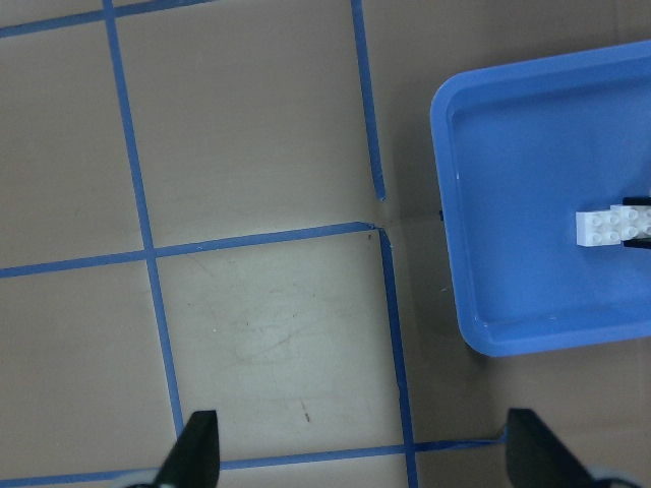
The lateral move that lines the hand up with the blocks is 249 mm to the right.
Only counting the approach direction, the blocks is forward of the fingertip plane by 285 mm.
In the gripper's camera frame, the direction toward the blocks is up.
